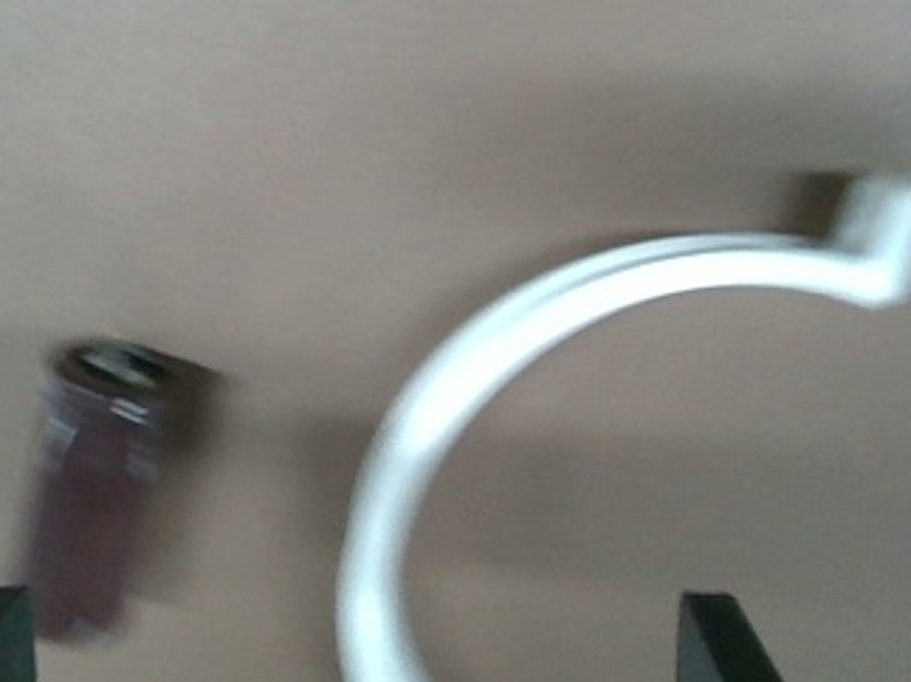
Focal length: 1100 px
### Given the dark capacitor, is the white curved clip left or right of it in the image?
right

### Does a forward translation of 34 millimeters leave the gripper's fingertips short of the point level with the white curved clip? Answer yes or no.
yes

